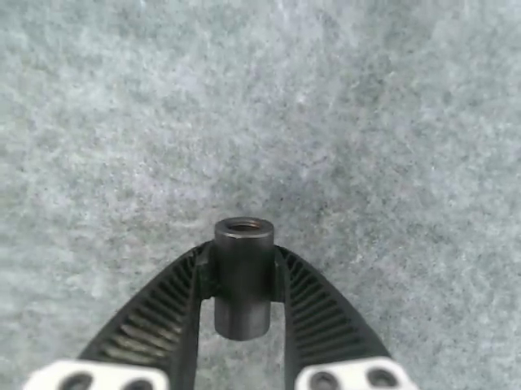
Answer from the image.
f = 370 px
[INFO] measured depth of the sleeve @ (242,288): 11.5 centimetres
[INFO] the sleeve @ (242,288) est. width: 1.9 centimetres
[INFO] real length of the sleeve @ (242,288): 4.0 centimetres
